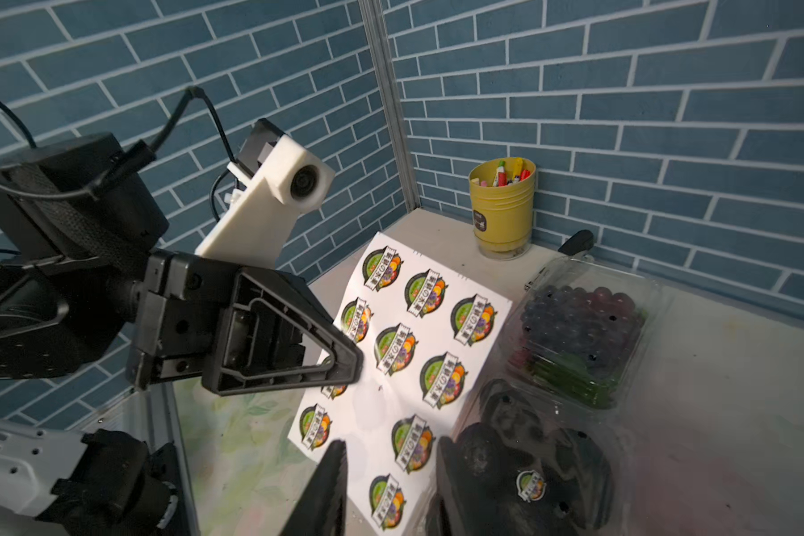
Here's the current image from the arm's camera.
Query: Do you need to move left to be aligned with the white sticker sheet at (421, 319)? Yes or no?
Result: no
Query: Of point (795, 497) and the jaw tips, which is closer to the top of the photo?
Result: the jaw tips
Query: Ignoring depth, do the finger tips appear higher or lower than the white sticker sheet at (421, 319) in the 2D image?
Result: lower
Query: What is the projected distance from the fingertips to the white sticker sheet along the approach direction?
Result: about 7.2 cm
